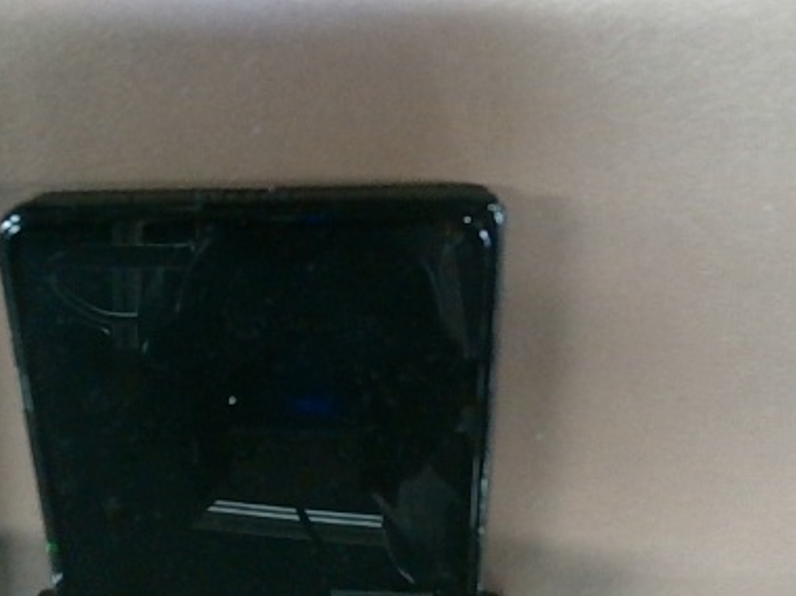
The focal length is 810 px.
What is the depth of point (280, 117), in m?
0.118
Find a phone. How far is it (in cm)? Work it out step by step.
Location: (257, 365)
Endpoints: (45, 508), (484, 504)
Size in pixels = √((484 − 45)² + (508 − 504)²) = 439 px
Real size ≈ 6.8 cm
Distance = focal length × real size ÷ size in pixels = 810 × 6.8 ÷ 439 = 12.5 cm
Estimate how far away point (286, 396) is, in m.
0.116
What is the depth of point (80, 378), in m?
0.117
